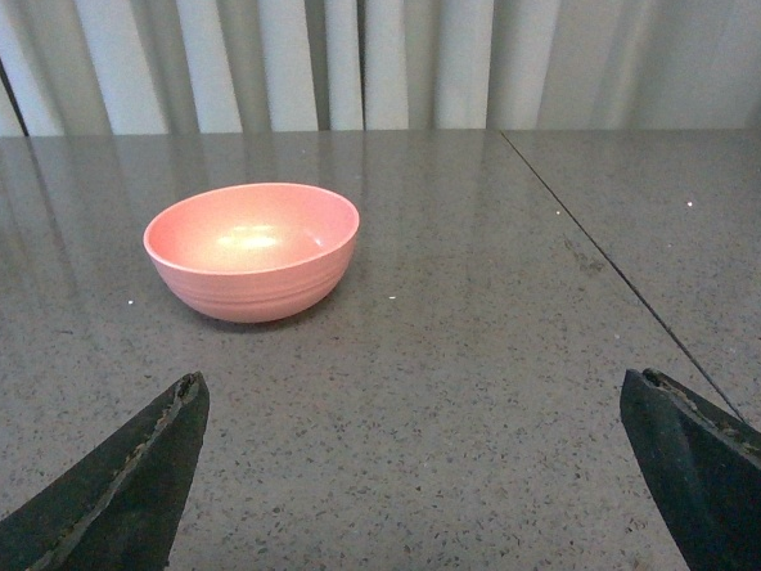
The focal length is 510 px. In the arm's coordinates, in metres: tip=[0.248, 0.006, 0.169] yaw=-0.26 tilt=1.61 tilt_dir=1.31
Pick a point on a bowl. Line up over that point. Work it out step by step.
Bowl: at (252, 250)
Spot straight below the gripper: below the image
Error right in the image ≈ -0.096 m
Error up in the image ≈ 0.285 m
Image right, in the arm's axes = (cos(yaw), sin(yaw)) = (cos(-0.26), sin(-0.26)) = (0.966, -0.257)
Image up, in the arm's axes = (-sin(yaw), cos(yaw)) = (0.257, 0.966)
Move = error right * image right + error up * image up = -0.096 * (0.966, -0.257) + 0.285 * (0.257, 0.966) = (-0.019, 0.300) m
Target = tip + move = (0.248, 0.006) + (-0.019, 0.300) = (0.229, 0.306) m
Length of the move = sqrt((-0.019)^2 + 0.300^2) = 0.301 m
Lined up before moving (within 0.02 m)? 0.301 >= 0.02, so no
